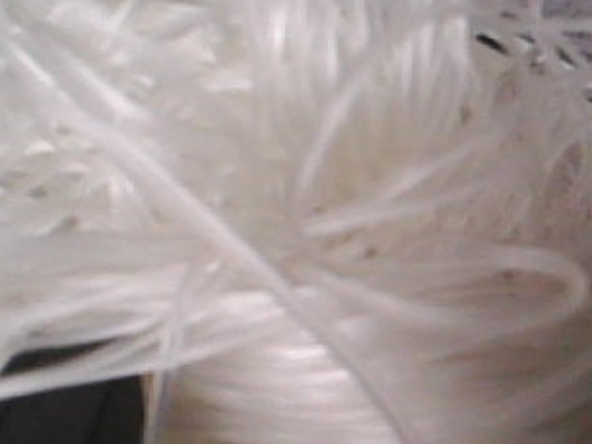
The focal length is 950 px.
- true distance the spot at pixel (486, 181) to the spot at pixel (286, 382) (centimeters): 4
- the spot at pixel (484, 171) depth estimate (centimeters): 13
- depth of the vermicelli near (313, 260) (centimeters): 11
